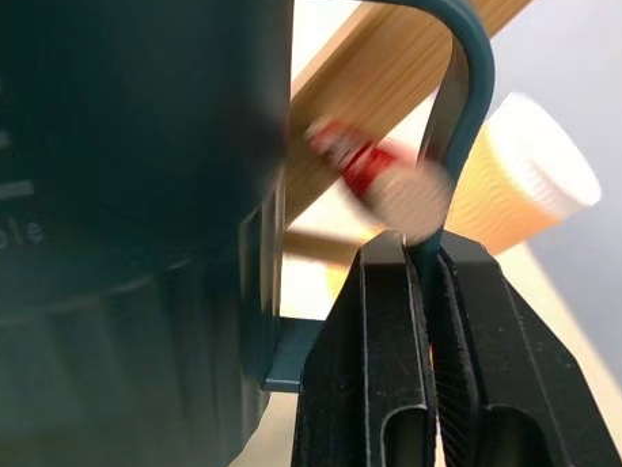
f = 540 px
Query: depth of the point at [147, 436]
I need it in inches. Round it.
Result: 3
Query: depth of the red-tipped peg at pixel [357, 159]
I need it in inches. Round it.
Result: 3
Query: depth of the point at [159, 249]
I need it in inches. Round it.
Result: 3
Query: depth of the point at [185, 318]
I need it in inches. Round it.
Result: 3
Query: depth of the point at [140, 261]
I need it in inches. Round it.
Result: 3
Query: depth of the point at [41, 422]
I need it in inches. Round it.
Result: 3
